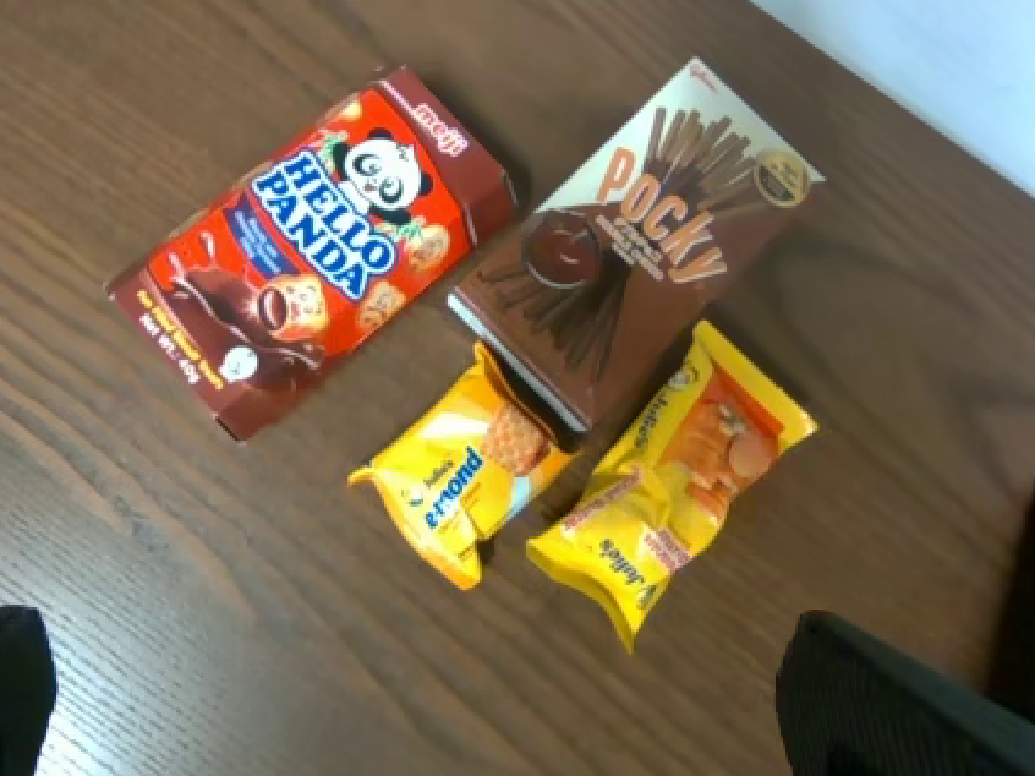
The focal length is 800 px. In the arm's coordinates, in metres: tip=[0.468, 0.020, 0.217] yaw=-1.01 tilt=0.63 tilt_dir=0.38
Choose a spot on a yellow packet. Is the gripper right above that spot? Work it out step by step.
Yellow packet: at (723, 422)
Spot straight below the gripper: (335, 543)
Offset right in the image ≈ 0.147 m
Offset up in the image ≈ 0.047 m
Image right, in the arm's axes = (cos(yaw), sin(yaw)) = (cos(-1.01), sin(-1.01)) = (0.532, -0.847)
Image up, in the arm's axes = (-sin(yaw), cos(yaw)) = (0.847, 0.532)
Move = offset right × image right + offset up × image up = 0.147 × (0.532, -0.847) + 0.047 × (0.847, 0.532) = (0.118, -0.100) m
Goal = tip + move = (0.468, 0.020) + (0.118, -0.100) = (0.586, -0.080) m
Distance to move = √(0.118² + (-0.100)²) = 0.155 m
Lined up (within 0.02 m)? 0.155 ≥ 0.02, so no
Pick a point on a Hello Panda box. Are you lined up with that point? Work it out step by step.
Hello Panda box: at (282, 275)
Spot straight below the gripper: (335, 543)
Offset right in the image ≈ -0.022 m
Offset up in the image ≈ 0.097 m
Image right, in the arm's axes = (cos(yaw), sin(yaw)) = (cos(-1.01), sin(-1.01)) = (0.532, -0.847)
Image up, in the arm's axes = (-sin(yaw), cos(yaw)) = (0.847, 0.532)
Move = offset right × image right + offset up × image up = -0.022 × (0.532, -0.847) + 0.097 × (0.847, 0.532) = (0.070, 0.070) m
Goal = tip + move = (0.468, 0.020) + (0.070, 0.070) = (0.538, 0.090) m
Distance to move = √(0.070² + 0.070²) = 0.099 m
Lined up (within 0.02 m)? 0.099 ≥ 0.02, so no
